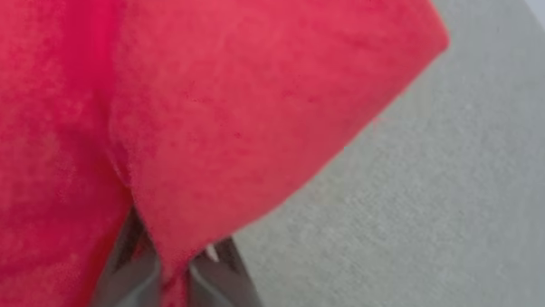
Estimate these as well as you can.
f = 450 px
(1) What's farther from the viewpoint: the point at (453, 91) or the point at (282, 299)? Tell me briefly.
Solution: The point at (453, 91) is the farther one.
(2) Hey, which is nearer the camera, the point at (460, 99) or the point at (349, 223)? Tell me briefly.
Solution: The nearer one is the point at (349, 223).
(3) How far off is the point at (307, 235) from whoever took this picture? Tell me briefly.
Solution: Estimated at 8.0 inches.
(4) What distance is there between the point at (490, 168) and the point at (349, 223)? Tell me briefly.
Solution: Roughly 4.9 inches.
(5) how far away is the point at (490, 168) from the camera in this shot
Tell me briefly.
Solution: Around 11.8 inches.
